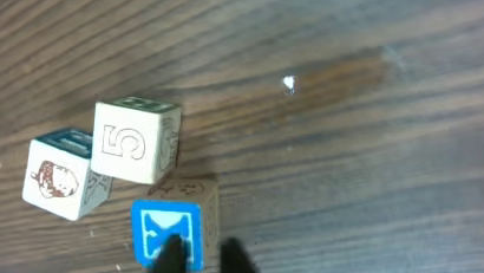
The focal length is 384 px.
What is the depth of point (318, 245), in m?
0.177
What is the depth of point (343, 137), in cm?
16.6
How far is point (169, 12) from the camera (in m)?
0.177
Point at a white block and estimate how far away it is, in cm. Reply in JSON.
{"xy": [135, 143], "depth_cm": 15.8}
